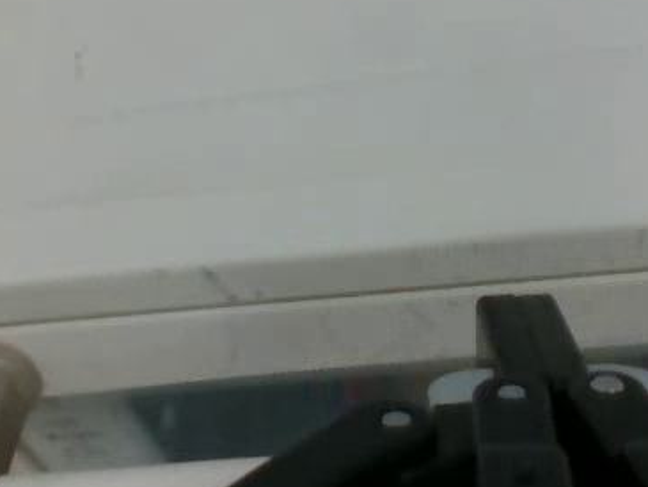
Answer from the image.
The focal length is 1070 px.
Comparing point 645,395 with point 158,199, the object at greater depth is point 158,199.
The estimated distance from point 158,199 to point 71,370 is 4.9 centimeters.
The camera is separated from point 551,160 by 25.8 centimeters.
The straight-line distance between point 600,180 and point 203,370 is 10.9 centimeters.
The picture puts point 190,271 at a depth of 25.7 centimeters.
